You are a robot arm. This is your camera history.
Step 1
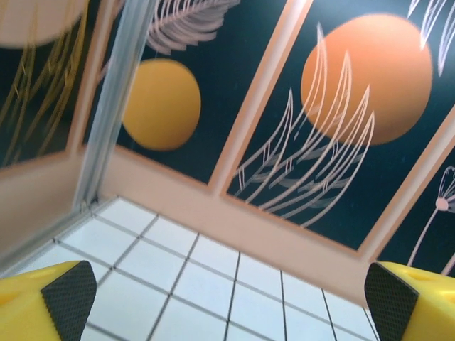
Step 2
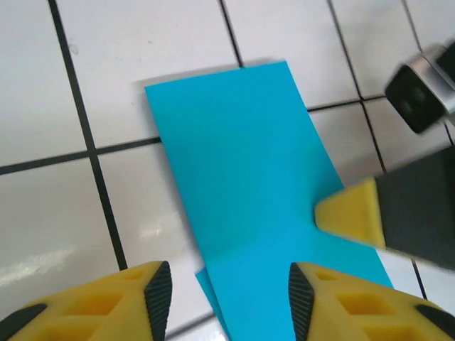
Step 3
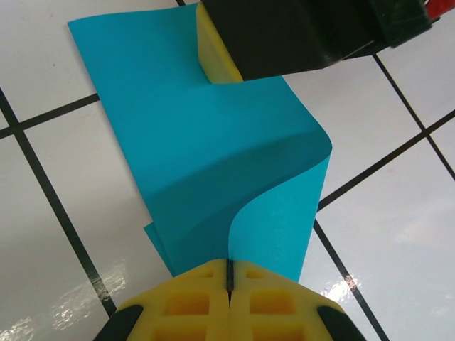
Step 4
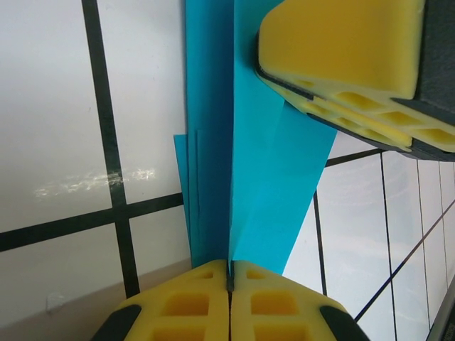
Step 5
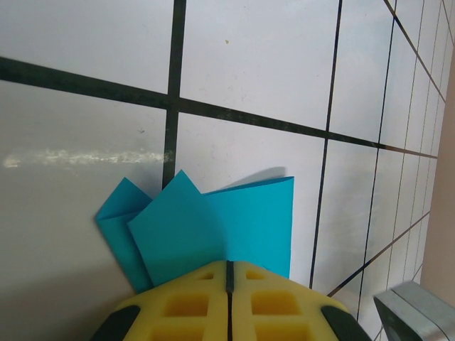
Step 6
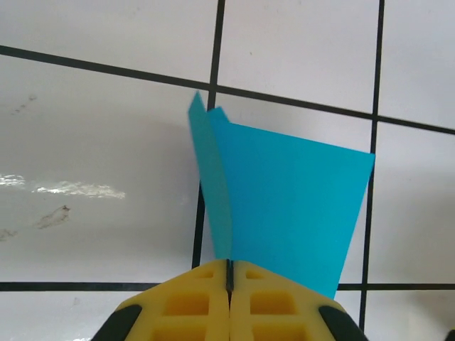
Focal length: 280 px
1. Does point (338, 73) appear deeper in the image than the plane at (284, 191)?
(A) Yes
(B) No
A
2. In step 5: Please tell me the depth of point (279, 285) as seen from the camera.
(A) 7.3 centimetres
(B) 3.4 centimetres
A
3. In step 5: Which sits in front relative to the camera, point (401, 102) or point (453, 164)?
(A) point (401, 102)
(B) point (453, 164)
A
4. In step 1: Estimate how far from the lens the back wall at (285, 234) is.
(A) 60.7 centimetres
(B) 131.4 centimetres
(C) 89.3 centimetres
A
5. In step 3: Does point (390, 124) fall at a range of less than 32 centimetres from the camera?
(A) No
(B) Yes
B
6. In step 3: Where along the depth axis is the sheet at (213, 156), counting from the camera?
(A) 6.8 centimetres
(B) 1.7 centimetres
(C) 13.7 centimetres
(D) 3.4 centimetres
C
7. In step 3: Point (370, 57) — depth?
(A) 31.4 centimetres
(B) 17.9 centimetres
B
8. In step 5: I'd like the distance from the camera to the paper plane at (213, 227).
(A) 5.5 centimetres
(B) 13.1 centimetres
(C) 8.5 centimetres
C
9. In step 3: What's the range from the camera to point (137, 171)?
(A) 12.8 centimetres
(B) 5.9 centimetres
A
